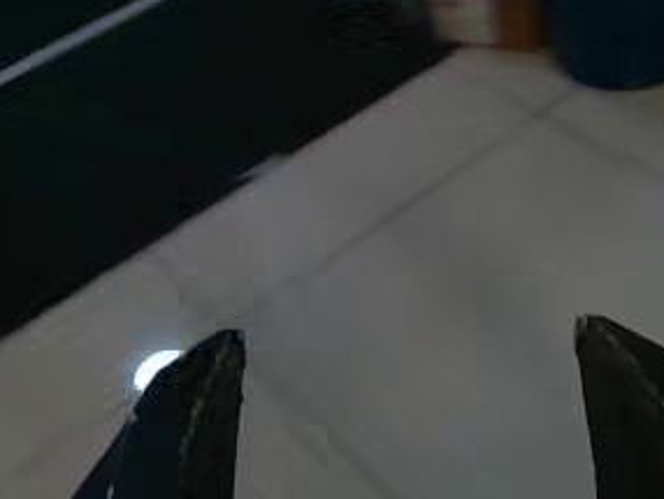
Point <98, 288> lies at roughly 120.6 centimetres from the camera.
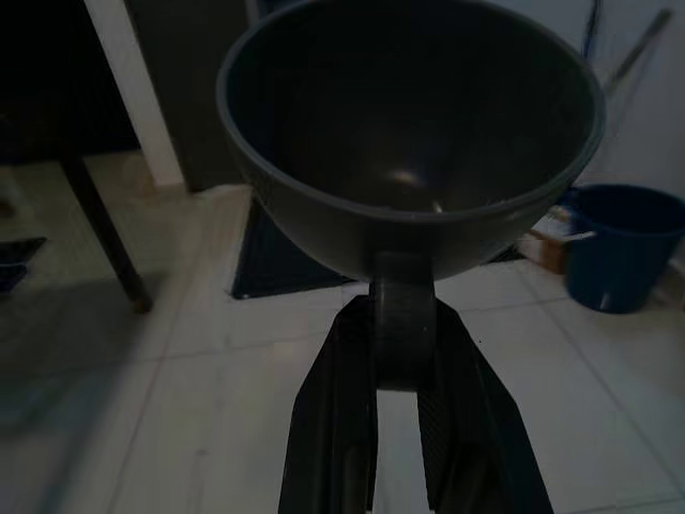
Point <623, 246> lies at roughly 98.2 centimetres from the camera.
